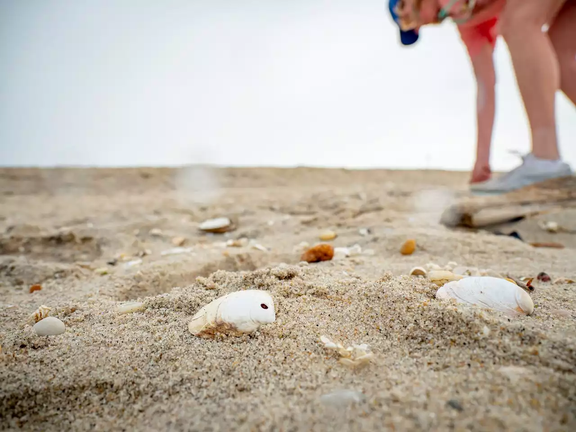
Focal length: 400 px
Please tell me the depth of the white sneaker as seen from the camera. (in inches) Format: JSON
Answer:
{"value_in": 40.3}
